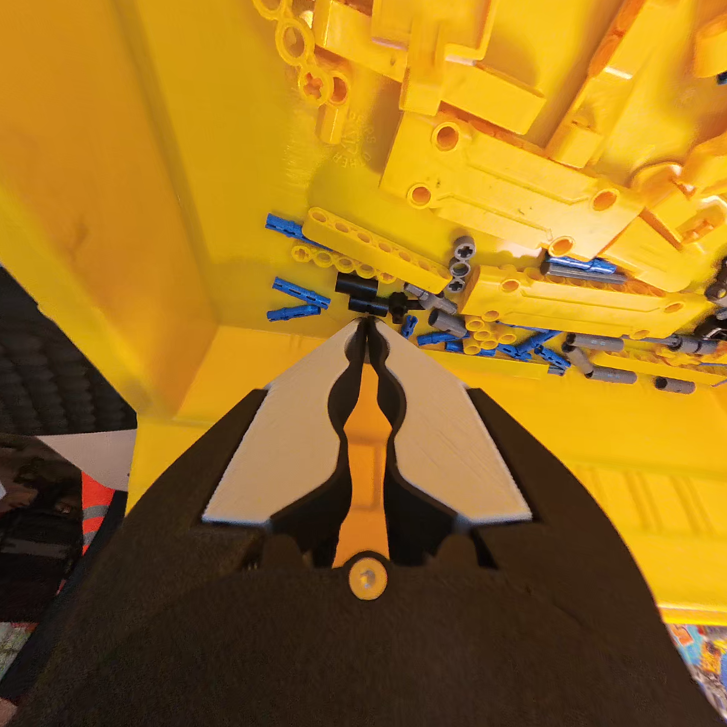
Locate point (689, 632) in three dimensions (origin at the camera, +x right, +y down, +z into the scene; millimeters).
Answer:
(365, 300, 382)

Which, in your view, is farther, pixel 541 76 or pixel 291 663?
pixel 541 76

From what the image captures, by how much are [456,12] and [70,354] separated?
19.5 centimetres

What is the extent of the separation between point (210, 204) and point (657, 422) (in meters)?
0.225

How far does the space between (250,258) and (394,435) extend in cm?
9.2

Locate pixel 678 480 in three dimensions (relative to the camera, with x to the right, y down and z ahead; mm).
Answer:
(147, 54, 158)

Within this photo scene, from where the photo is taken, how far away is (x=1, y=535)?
2610mm

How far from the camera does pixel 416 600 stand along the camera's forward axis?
0.050m

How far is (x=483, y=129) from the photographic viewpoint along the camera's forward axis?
85mm

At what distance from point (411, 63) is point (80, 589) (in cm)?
102.8

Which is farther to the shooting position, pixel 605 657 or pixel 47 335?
pixel 47 335

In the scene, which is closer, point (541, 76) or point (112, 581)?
point (112, 581)

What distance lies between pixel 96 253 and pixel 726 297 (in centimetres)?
20.1

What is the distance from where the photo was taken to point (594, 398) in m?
0.176

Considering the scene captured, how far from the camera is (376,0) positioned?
66mm

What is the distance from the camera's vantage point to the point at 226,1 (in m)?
0.075

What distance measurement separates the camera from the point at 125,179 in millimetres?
92

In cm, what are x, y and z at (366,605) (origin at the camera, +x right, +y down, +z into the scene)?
(0.1, 3.5, 5.1)

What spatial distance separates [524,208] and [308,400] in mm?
83

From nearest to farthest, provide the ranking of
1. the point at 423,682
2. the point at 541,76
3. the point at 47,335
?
the point at 423,682 → the point at 541,76 → the point at 47,335

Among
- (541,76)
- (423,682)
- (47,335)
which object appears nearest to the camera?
(423,682)

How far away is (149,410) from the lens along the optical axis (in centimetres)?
13.8

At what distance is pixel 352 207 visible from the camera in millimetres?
112
